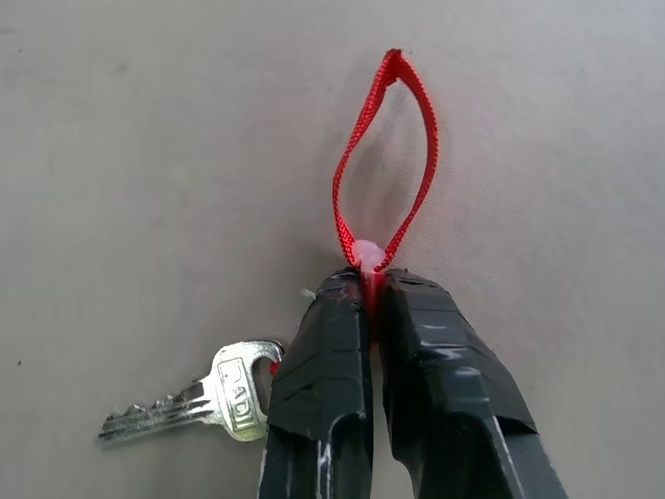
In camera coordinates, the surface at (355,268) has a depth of 10.0 cm.
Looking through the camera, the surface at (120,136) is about 12.1 cm away.
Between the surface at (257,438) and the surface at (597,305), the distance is 9.0 cm.
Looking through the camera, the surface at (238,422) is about 10.2 cm away.
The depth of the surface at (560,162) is 10.5 cm.
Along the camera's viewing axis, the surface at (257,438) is 10.2 cm out.
